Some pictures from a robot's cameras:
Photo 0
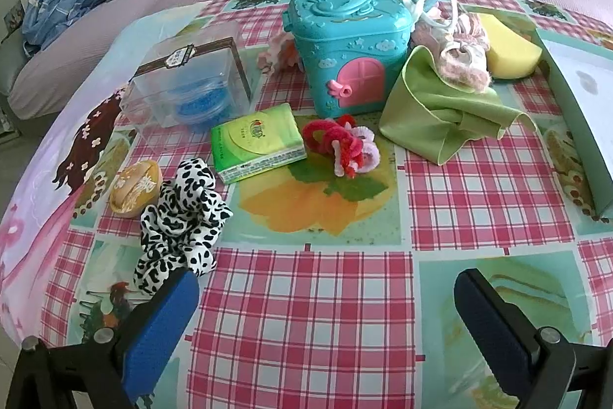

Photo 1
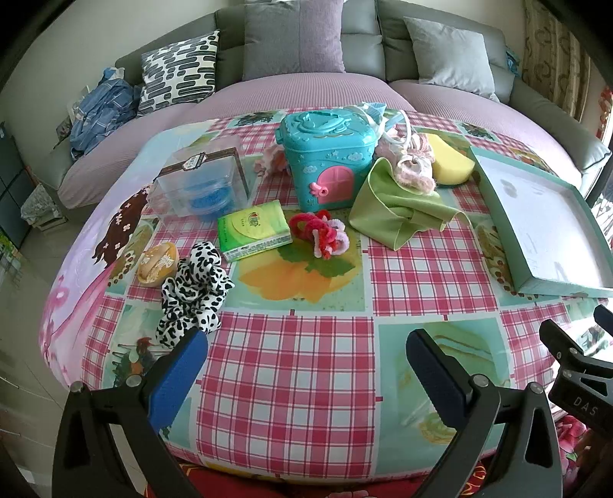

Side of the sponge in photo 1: right.
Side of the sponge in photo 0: right.
